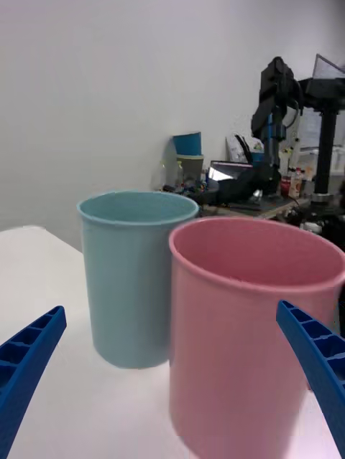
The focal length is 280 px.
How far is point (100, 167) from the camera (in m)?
1.631
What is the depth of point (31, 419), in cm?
32.4
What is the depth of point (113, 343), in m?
0.388
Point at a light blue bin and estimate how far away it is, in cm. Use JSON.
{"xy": [127, 257], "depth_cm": 32.9}
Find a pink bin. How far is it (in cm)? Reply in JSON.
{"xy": [231, 376], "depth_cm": 23.8}
